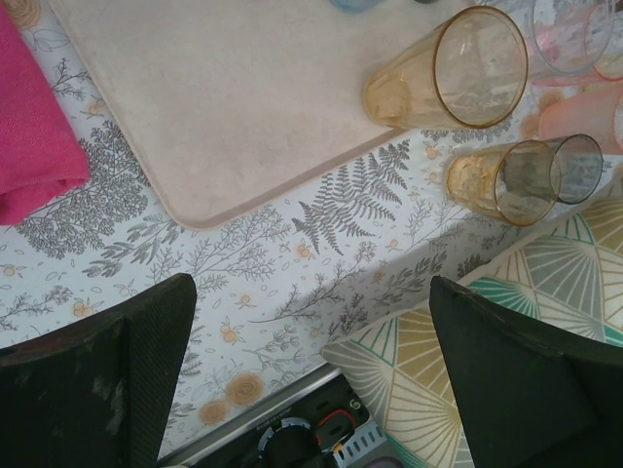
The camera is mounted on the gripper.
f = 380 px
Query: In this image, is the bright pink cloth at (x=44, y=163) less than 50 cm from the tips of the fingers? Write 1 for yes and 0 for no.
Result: 1
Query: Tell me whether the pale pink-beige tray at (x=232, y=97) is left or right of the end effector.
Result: Left
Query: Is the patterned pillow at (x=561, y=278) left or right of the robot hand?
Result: Right
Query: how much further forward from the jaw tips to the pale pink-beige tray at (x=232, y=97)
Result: Approx. 24.5 cm
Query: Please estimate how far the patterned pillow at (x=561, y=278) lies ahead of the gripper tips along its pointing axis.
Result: Approx. 12.7 cm
